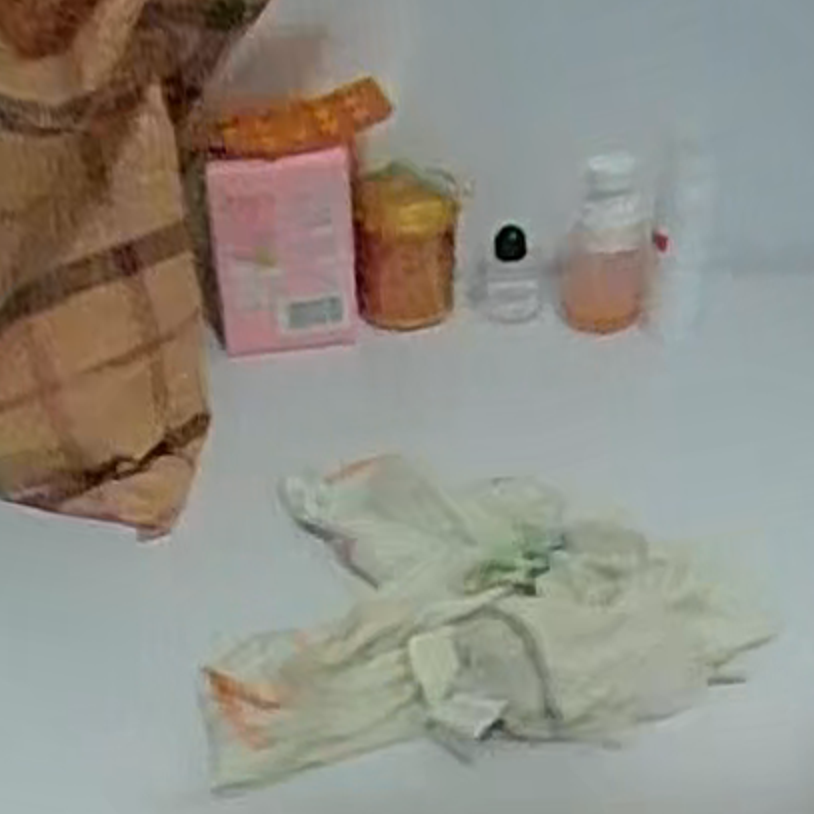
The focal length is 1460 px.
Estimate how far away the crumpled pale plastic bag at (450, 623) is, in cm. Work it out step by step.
Endpoints: (200, 685), (765, 616)
Actual span ≈ 22.0 cm
Apparent span = √((765 − 200)² + (685 − 616)²) = 569 px
Depth = focal length × actual span / apparent span = 1460 × 22.0 / 569 = 56.4 cm
